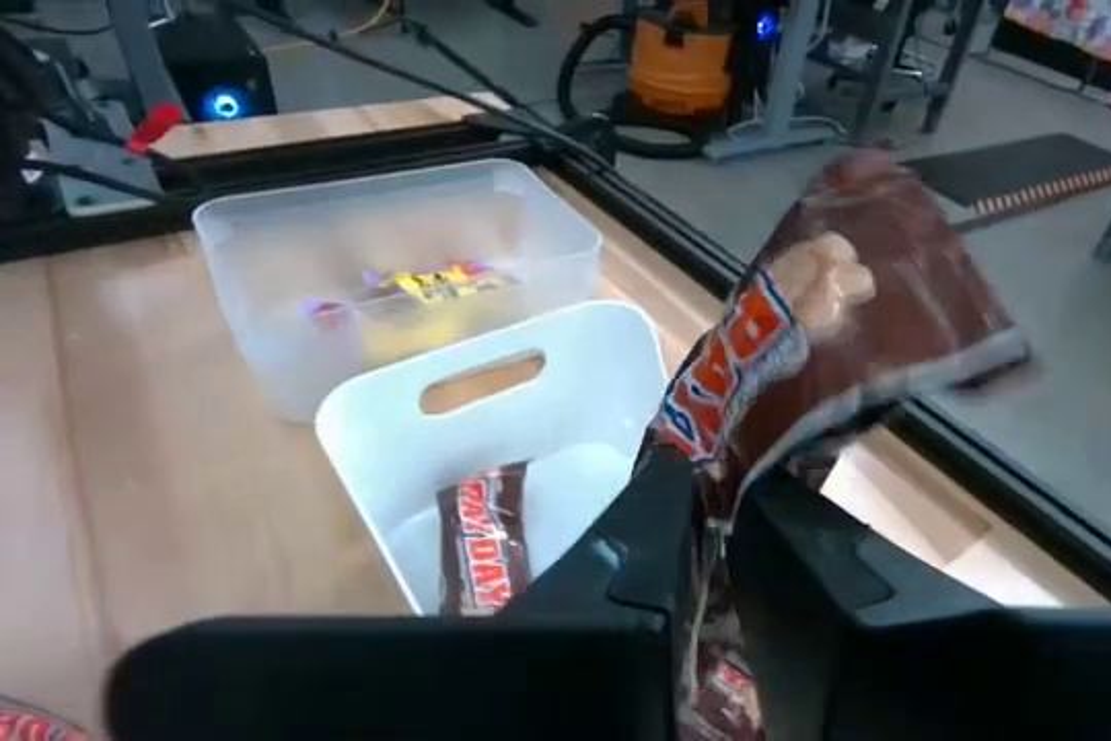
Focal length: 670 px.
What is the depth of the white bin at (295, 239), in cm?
37.6
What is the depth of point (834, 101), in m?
3.524
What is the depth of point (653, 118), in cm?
304.2
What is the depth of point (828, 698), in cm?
6.5
